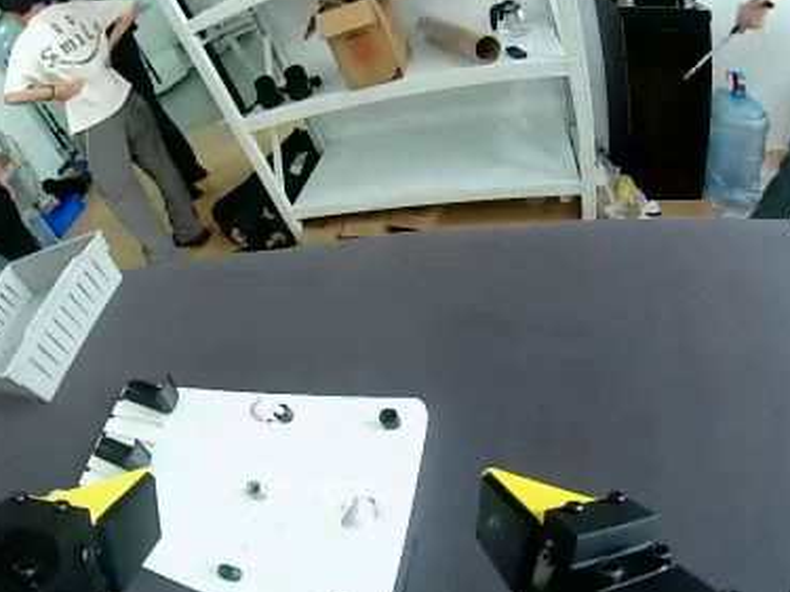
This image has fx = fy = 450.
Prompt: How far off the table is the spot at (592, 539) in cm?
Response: It's 17.5 centimeters up.

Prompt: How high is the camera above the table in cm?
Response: It's 25.9 centimeters up.

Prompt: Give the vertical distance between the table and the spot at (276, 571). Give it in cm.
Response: It's 0.0 centimeters up.

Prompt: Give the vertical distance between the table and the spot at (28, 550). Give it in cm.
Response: It's 21.4 centimeters up.

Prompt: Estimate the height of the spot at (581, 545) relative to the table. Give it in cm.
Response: Its height is 17.6 centimeters.

